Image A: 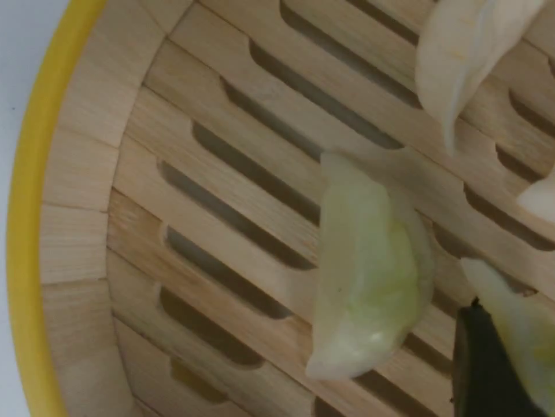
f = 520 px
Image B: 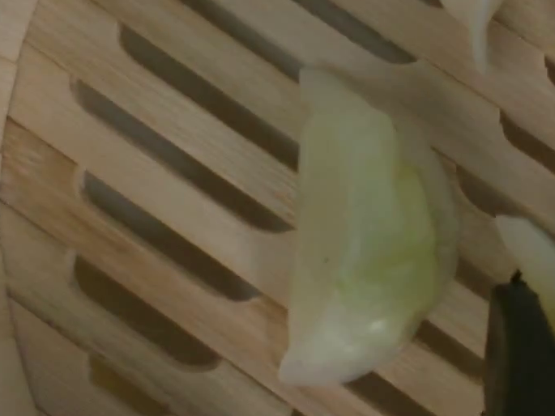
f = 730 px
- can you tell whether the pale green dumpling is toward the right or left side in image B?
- Right
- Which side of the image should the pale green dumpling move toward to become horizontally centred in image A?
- Left
